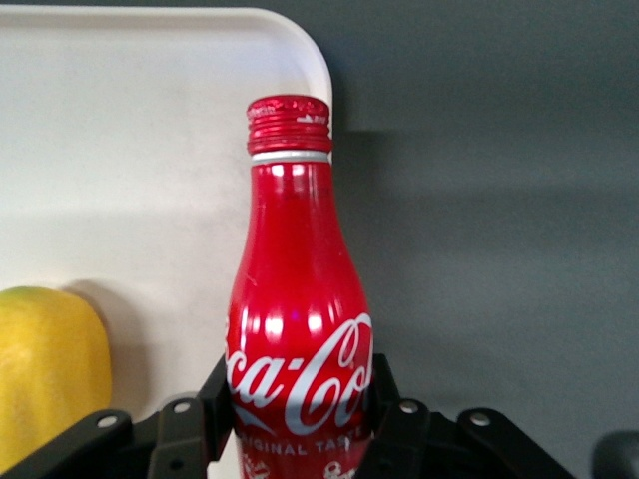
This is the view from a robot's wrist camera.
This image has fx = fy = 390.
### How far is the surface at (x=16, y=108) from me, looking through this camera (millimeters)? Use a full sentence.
Measured from the camera, the surface at (x=16, y=108) is 176 millimeters away.

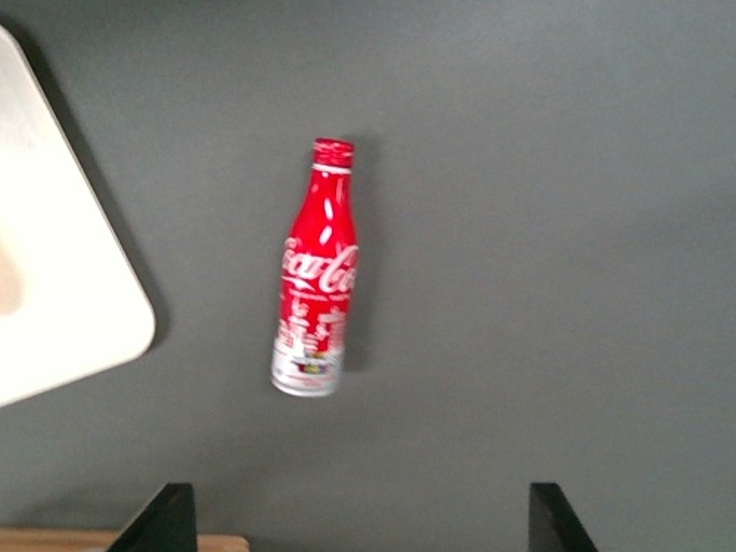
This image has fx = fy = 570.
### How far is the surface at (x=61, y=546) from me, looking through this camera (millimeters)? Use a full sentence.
Measured from the camera, the surface at (x=61, y=546) is 485 millimeters away.

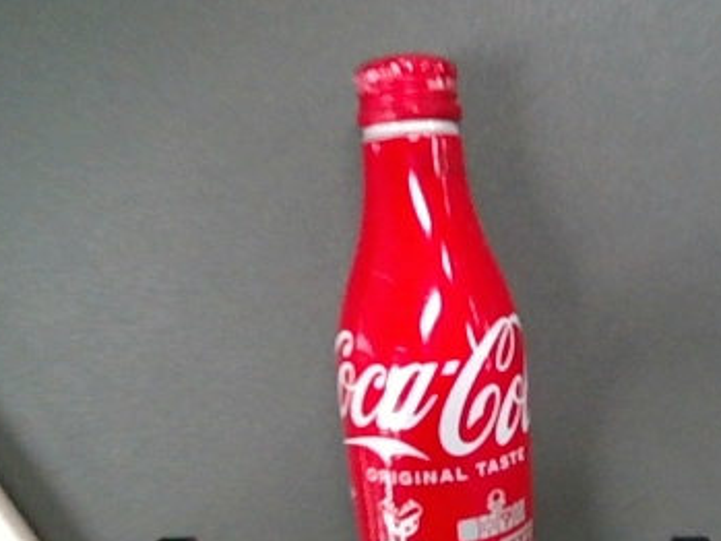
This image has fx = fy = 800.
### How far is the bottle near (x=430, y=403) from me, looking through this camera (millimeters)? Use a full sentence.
Measured from the camera, the bottle near (x=430, y=403) is 197 millimeters away.

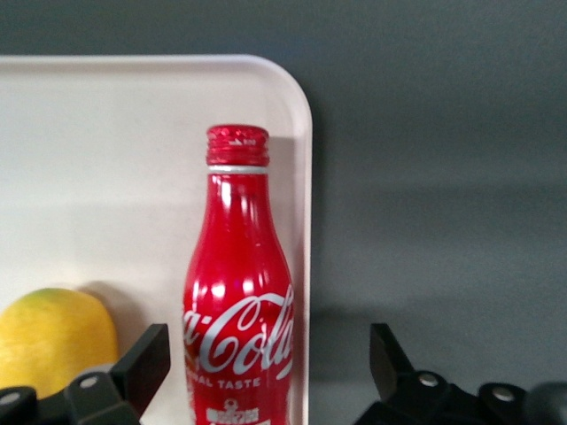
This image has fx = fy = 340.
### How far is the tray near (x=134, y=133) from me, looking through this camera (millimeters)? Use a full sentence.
Measured from the camera, the tray near (x=134, y=133) is 185 millimeters away.

